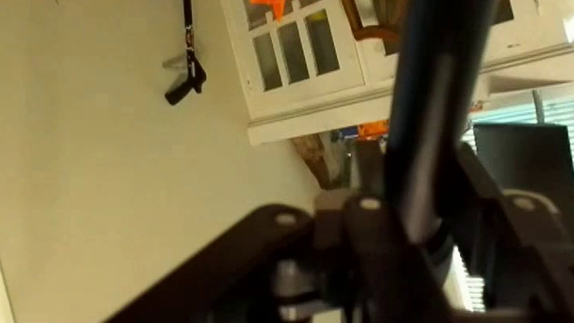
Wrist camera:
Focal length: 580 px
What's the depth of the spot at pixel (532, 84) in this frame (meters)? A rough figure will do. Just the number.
2.29
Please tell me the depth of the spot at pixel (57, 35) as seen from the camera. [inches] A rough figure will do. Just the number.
76
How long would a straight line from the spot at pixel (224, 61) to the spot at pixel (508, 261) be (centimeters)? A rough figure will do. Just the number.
270
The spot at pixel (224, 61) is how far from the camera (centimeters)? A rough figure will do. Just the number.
274
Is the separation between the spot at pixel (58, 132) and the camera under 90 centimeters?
no
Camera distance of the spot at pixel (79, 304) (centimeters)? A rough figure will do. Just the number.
188
